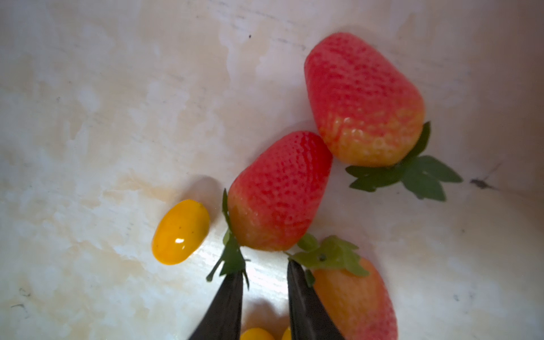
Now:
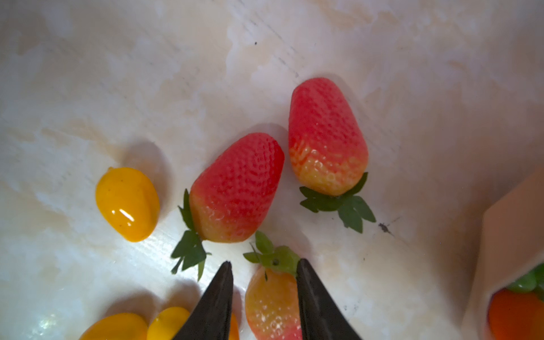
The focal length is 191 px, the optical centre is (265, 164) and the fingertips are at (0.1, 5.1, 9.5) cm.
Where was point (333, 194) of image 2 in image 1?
[390, 163]
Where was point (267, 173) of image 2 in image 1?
[309, 169]
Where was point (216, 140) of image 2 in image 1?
[243, 150]
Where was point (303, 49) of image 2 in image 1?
[302, 16]
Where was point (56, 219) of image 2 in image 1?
[133, 265]
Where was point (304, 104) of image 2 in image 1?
[319, 72]
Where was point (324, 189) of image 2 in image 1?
[375, 161]
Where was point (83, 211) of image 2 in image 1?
[150, 253]
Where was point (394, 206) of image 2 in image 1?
[487, 152]
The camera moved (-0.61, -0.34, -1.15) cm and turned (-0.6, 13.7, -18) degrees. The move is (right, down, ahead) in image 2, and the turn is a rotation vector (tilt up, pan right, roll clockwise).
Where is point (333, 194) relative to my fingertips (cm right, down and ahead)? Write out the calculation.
In image 1: (390, 163)
Lens distortion: small
Corrected for the turn = (390, 163) rotated by (0.6, -13.7, 18) degrees = (329, 189)
Parallax in y = 189 − 194 = -5 px, too small to triangulate
Depth by eye ≈ 10.6 cm
Right of the camera = (x − centre x) × depth ÷ focal length = (333 − 265) × 10.6 ÷ 191 = 3.8 cm
Down from the camera = (y − centre y) × depth ÷ focal length = (194 − 164) × 10.6 ÷ 191 = 1.7 cm
From the fingertips = (right, down, depth) − fingertips = (3.8, 1.7, 10.6) − (0.1, 5.1, 9.5) = (3.7, -3.4, 1.1) cm
Between the fingers? no
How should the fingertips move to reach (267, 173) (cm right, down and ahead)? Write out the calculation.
In image 1: (309, 169)
Lens distortion: small
Corrected for the turn = (309, 169) rotated by (0.6, -13.7, 18) degrees = (260, 173)
Parallax in x = 260 − 267 = -7 px, too small to triangulate
Depth by eye ≈ 10.4 cm
Right of the camera = (x − centre x) × depth ÷ focal length = (267 − 265) × 10.4 ÷ 191 = 0.1 cm
Down from the camera = (y − centre y) × depth ÷ focal length = (173 − 164) × 10.4 ÷ 191 = 0.5 cm
From the fingertips = (right, down, depth) − fingertips = (0.1, 0.5, 10.4) − (0.1, 5.1, 9.5) = (0.0, -4.6, 0.9) cm
Between the fingers? no
